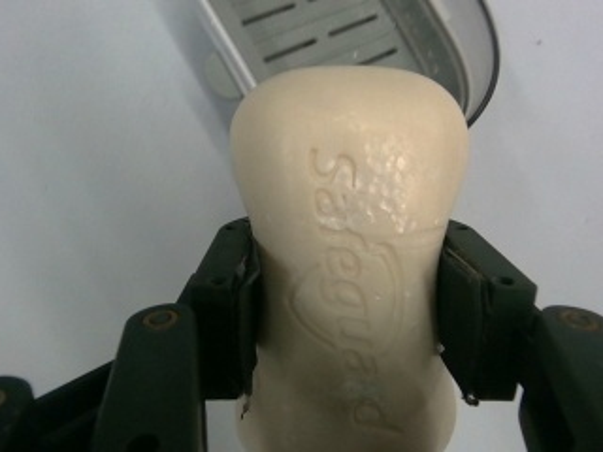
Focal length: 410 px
- Could you check which is nearer to the camera, pixel [421, 194] or pixel [93, 80]?
= pixel [421, 194]
- which of pixel [14, 287] and pixel [492, 338] does the camera see from farther away
= pixel [14, 287]
- Is it more than 10 centimetres from the camera to the dish at [353, 36]? Write 1 for yes and 0 for no.
= 1
- In this picture, how far from the camera is pixel [406, 181] in centimetres? No need to be exact. Leave out the unit.
= 8
